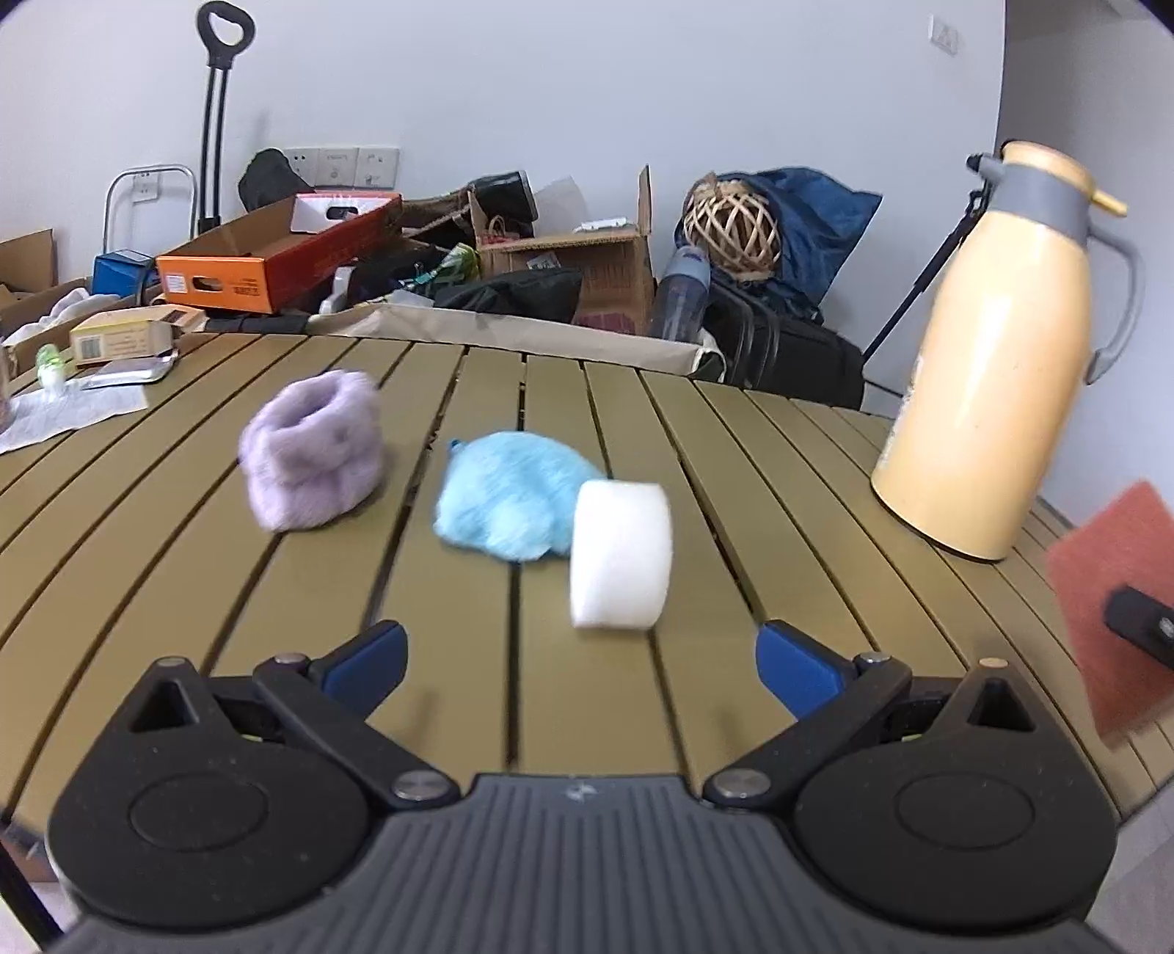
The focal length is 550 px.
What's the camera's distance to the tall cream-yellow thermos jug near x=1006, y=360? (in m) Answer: Approx. 0.283 metres.
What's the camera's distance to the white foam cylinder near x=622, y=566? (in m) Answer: Approx. 0.205 metres.
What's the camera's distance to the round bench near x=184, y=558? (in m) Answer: Approx. 0.214 metres.
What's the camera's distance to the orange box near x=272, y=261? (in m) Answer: Approx. 0.524 metres.
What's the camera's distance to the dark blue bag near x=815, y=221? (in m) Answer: Approx. 0.857 metres.
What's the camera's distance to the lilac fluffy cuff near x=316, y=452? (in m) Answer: Approx. 0.239 metres.
